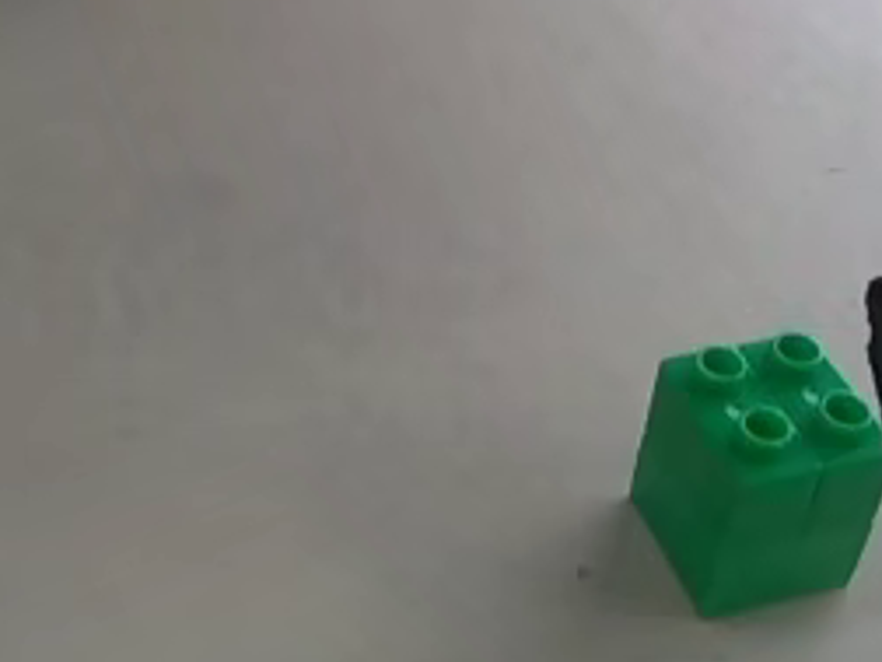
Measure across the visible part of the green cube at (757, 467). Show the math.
True size ≈ 4.7 cm
Edge pixels: (726, 344), (792, 599)
Apparent size = sqrt((792 - 726)^2 + (599 - 344)^2) = 263 px
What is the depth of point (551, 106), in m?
0.365
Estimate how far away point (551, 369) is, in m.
0.289
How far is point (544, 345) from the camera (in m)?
0.295
